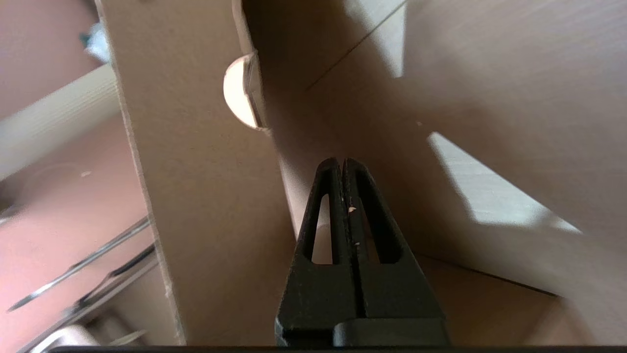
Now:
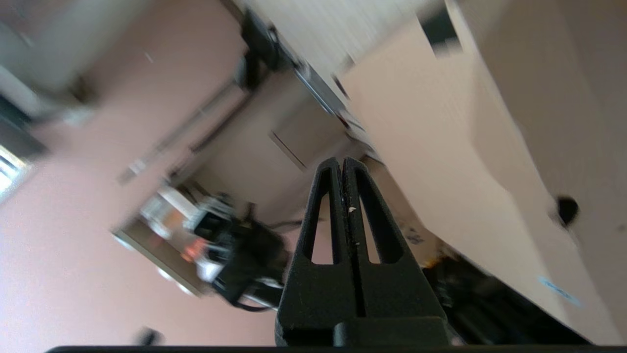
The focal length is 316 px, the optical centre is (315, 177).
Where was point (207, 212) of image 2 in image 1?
out of view
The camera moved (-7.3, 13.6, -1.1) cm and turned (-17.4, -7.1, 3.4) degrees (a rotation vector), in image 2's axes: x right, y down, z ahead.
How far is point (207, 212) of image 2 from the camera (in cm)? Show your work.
In image 1: out of view, so can't triangulate
Depth ≈ 43.8 cm
